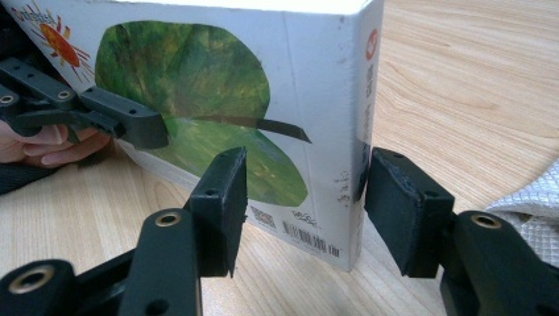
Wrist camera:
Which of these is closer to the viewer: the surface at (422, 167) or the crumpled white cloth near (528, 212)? the crumpled white cloth near (528, 212)
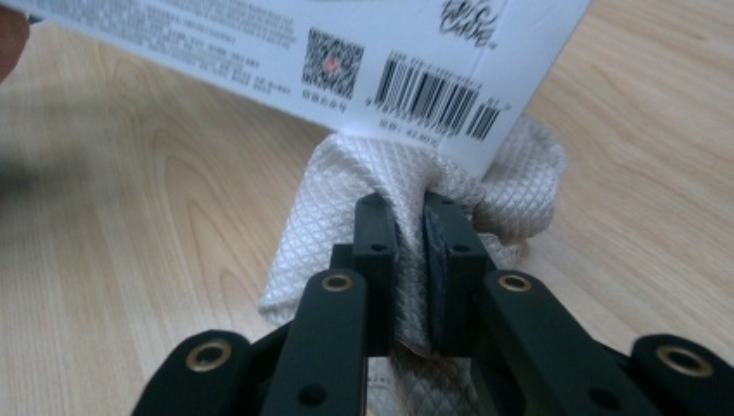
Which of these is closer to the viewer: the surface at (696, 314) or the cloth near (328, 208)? the cloth near (328, 208)
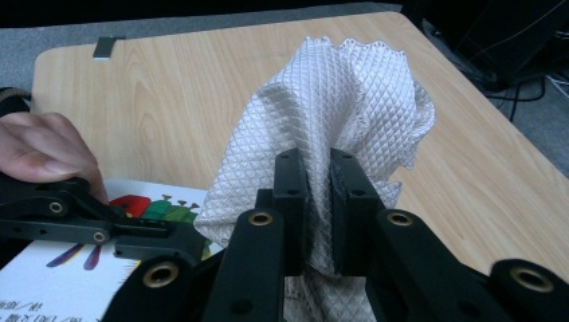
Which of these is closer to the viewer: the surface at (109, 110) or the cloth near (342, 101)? the cloth near (342, 101)
